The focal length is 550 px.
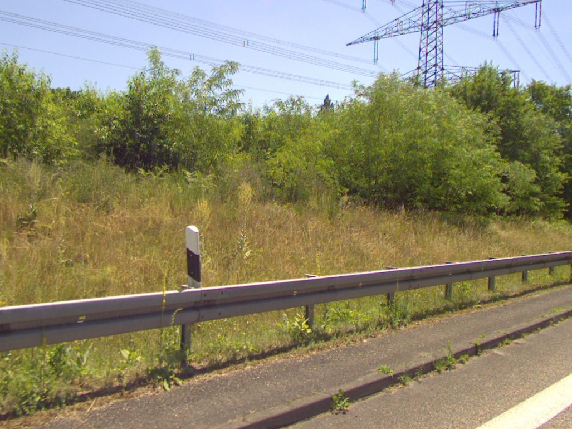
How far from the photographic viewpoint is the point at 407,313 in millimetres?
8016

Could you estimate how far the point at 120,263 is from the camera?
8.60 meters

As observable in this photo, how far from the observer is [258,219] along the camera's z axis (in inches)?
518

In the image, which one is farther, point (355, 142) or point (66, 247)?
point (355, 142)

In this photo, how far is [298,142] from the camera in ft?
64.5

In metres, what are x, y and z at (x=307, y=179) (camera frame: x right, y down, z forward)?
(0.61, -1.03, 17.39)

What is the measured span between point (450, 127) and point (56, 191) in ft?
61.7

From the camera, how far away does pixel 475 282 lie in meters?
11.7

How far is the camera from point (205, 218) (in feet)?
38.6

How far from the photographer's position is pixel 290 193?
1753 centimetres

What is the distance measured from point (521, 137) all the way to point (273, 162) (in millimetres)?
22669

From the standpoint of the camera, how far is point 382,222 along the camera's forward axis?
17072mm

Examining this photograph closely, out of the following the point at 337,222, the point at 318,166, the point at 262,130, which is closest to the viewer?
the point at 337,222

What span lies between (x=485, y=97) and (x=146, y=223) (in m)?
30.9

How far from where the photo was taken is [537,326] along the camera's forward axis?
8.61 meters

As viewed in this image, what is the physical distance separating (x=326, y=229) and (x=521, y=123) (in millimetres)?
24771

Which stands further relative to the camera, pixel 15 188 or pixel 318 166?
pixel 318 166

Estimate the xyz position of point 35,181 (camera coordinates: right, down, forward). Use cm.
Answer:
(-423, -54, 883)

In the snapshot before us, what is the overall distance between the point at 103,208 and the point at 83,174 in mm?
1210

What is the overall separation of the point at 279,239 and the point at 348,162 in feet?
41.4

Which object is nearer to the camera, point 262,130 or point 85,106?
point 85,106

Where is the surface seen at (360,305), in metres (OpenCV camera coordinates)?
(1.04, 1.26, 8.22)

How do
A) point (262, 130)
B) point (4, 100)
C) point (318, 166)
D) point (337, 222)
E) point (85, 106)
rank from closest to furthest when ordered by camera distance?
point (4, 100) → point (337, 222) → point (85, 106) → point (318, 166) → point (262, 130)
